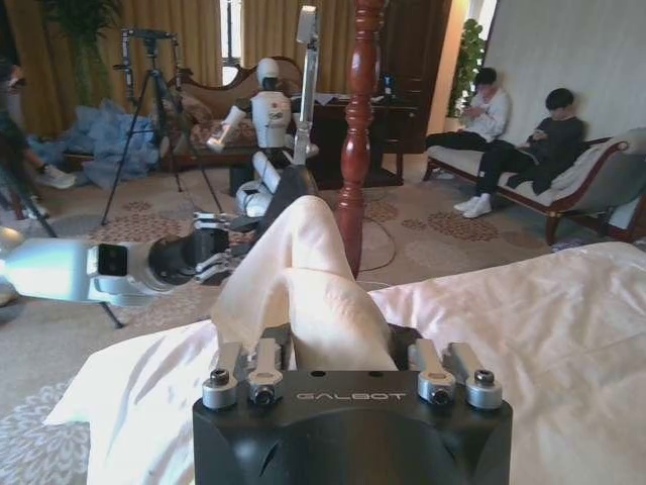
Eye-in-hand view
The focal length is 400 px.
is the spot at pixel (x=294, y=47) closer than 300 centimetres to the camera No
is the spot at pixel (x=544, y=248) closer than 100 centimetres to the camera No
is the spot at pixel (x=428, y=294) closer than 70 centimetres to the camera No
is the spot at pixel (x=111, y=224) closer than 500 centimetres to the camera Yes
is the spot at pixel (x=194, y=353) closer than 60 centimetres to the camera No
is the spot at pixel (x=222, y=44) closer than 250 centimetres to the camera No
